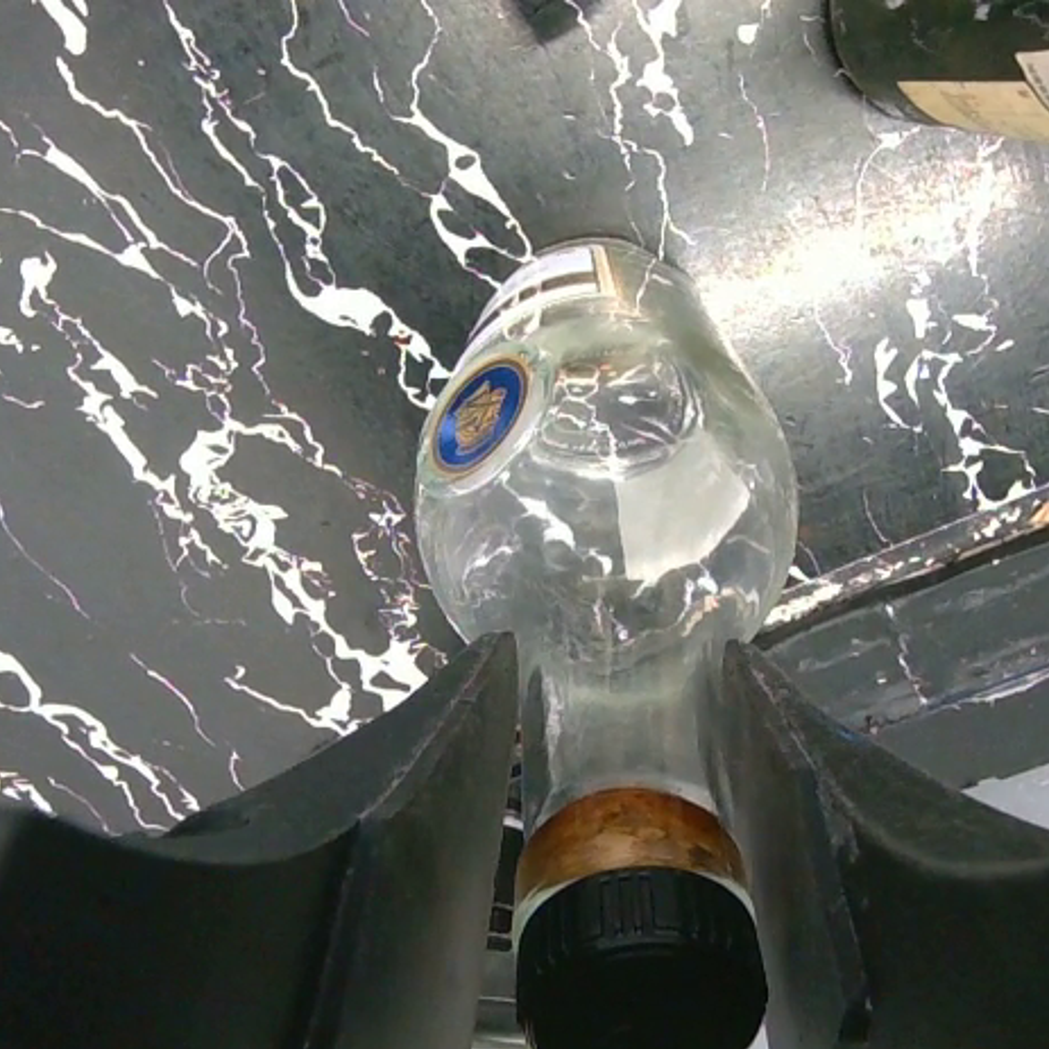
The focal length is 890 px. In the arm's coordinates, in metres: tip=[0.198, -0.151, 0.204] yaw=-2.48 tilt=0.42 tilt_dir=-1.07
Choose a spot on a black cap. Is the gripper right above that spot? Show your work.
Black cap: pixel (642, 979)
Going straight down, the gripper lands at: (617, 659)
Gap right in the picture ≈ 0.000 m
Gap up in the picture ≈ -0.010 m
Picture right, in the arm's axes = (cos(yaw), sin(yaw)) = (cos(-2.48), sin(-2.48)) = (-0.789, -0.614)
Picture up, in the arm's axes = (-sin(yaw), cos(yaw)) = (0.614, -0.789)
Move = gap right * picture right + gap up * picture up = 0.000 * (-0.789, -0.614) + (-0.010) * (0.614, -0.789) = (-0.006, 0.008) m
Target = tip + move = (0.198, -0.151) + (-0.006, 0.008) = (0.192, -0.143) m
Length of the move = sqrt((-0.006)^2 + 0.008^2) = 0.010 m
Lined up (within 0.02 m)? 0.010 < 0.02, so yes
